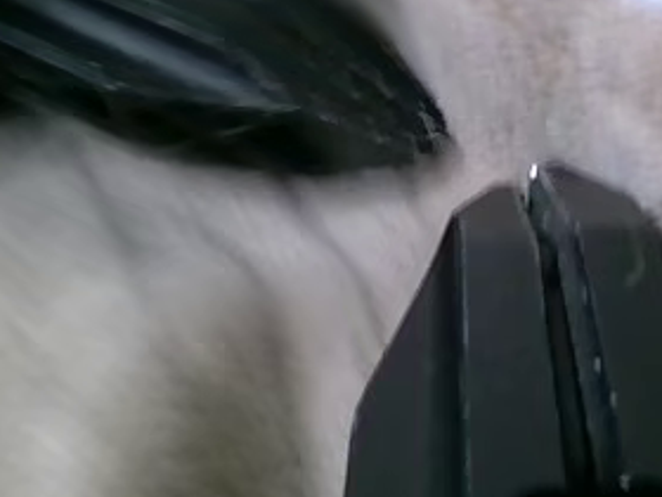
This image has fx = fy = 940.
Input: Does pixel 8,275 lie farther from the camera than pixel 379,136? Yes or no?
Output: Yes
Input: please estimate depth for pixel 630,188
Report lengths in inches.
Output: Along the camera's viewing axis, pixel 630,188 is 3.4 in out.
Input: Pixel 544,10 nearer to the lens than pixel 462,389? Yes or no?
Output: No
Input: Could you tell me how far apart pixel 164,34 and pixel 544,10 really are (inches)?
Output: The Euclidean distance from pixel 164,34 to pixel 544,10 measures 1.9 in.
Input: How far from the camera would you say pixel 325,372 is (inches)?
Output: Pixel 325,372 lies at roughly 4.1 in from the camera.
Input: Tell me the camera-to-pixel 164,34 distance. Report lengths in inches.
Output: Pixel 164,34 has a depth from the camera of 4.6 in.
